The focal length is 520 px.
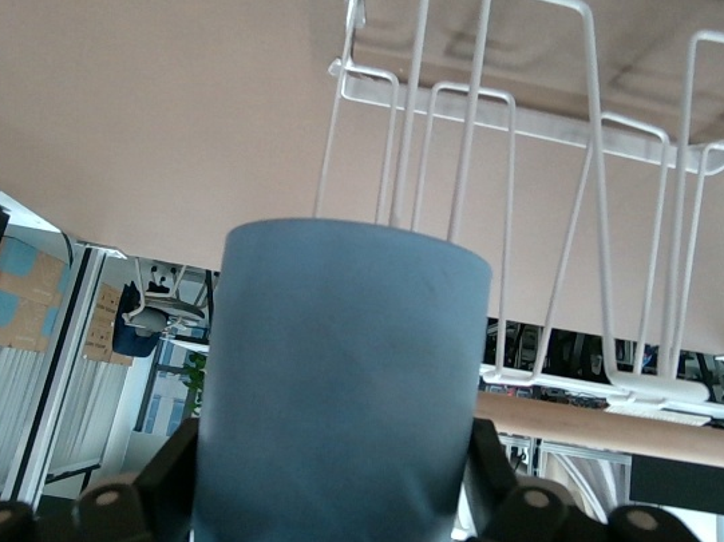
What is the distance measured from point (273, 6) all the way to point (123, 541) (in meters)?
0.234

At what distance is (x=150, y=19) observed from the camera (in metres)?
0.273

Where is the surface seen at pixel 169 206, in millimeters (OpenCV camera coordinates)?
(-216, -72, 583)

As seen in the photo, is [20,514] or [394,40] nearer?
[20,514]

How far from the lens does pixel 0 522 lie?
10.3 centimetres

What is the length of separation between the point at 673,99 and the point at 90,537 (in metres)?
0.308

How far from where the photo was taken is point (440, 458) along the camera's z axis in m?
0.142

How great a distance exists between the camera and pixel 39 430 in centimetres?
90.1

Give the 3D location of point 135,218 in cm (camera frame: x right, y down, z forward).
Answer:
(-28.4, -6.6, 65.3)

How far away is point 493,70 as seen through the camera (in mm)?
267

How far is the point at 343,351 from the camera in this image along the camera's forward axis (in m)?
0.133

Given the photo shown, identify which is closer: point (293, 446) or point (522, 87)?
point (293, 446)

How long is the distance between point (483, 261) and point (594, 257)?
16.47 inches

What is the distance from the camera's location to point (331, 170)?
1.383 ft

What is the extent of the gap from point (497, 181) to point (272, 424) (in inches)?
12.09

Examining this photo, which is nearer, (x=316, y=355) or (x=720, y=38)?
(x=316, y=355)

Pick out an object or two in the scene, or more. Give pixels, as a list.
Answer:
- wire prongs (511, 161)

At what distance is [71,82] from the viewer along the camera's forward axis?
0.349 metres
